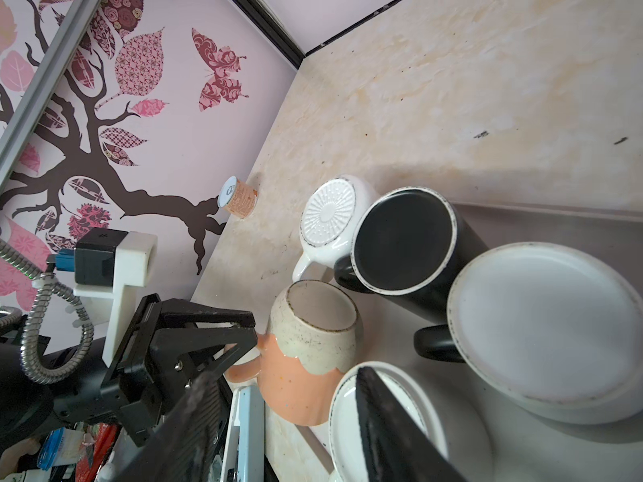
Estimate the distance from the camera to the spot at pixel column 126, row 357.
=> approximately 18.2cm
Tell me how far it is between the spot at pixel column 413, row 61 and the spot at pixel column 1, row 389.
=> approximately 55.4cm
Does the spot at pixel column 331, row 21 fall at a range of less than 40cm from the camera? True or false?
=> false
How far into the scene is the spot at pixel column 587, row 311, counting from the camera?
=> approximately 12.8cm
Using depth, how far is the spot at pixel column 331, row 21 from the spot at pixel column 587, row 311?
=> approximately 73.9cm
